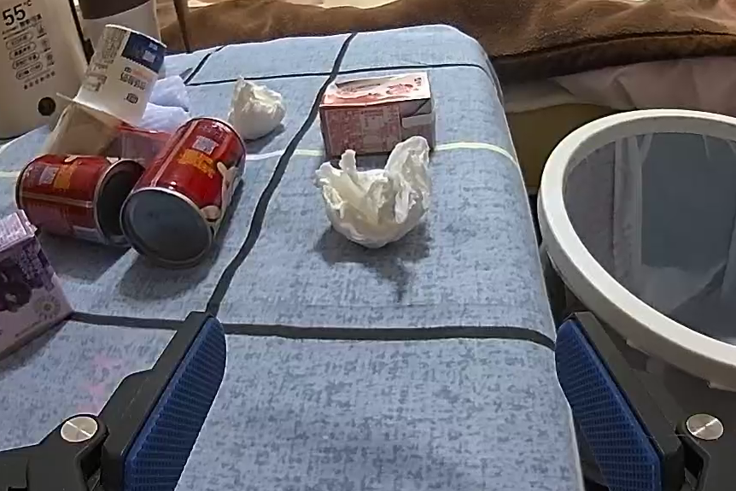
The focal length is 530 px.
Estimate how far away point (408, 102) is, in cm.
31.9
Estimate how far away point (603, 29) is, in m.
0.636
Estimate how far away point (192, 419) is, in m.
0.090
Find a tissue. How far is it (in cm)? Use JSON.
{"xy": [373, 207], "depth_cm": 25.1}
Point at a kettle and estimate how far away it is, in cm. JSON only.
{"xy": [27, 49], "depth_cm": 44.2}
